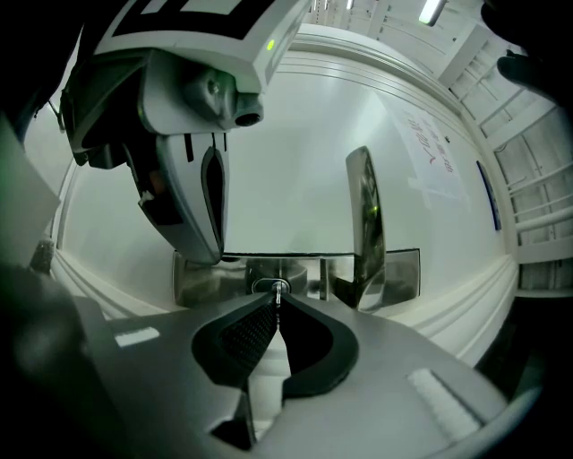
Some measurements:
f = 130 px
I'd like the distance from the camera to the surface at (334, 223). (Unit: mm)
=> about 154 millimeters
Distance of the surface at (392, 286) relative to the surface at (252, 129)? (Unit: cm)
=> about 29.6 centimeters
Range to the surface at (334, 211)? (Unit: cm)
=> about 15.7 centimeters
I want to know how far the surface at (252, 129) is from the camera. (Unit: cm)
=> about 18.0 centimeters
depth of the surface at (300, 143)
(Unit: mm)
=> about 175 millimeters
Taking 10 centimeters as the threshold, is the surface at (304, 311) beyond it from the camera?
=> no
